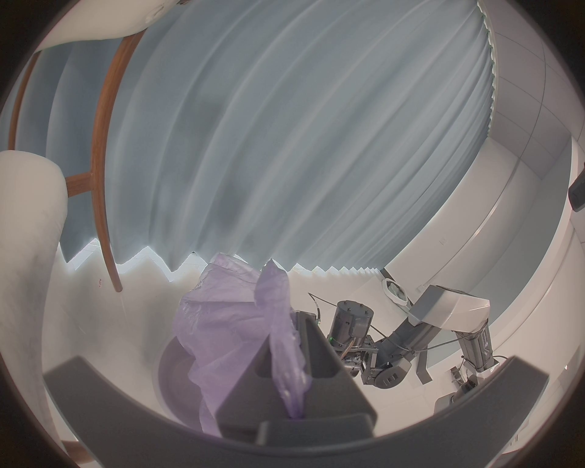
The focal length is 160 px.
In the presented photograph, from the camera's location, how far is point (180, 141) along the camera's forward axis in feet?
1.010

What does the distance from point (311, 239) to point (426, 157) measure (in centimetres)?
89.1

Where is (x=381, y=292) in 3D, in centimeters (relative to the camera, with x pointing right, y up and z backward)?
(102.8, -66.4, -159.2)

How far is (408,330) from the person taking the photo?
0.202 metres

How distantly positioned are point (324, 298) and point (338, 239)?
0.386 meters

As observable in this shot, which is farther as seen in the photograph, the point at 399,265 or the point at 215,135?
the point at 399,265

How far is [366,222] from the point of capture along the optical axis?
950mm

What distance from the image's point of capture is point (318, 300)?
0.907m

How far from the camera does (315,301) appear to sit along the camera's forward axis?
0.873 m

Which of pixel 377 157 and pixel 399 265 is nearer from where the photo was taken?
pixel 377 157

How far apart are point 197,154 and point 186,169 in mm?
57

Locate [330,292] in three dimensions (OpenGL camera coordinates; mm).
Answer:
(267, -403, -1040)

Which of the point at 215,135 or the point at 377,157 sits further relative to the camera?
the point at 377,157

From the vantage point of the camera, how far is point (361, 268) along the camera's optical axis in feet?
5.509

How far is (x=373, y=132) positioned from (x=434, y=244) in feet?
6.942

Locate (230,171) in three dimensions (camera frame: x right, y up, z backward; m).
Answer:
(-0.188, 0.194, -0.443)

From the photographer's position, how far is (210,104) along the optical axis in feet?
0.854

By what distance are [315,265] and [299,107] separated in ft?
2.867

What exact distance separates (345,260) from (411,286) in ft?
4.746

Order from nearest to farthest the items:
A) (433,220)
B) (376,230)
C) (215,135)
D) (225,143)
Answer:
1. (215,135)
2. (225,143)
3. (376,230)
4. (433,220)

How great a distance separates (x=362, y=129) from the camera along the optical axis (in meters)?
0.446

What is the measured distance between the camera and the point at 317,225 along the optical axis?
77.1 cm

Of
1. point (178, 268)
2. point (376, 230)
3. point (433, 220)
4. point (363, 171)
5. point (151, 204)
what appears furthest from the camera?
point (433, 220)
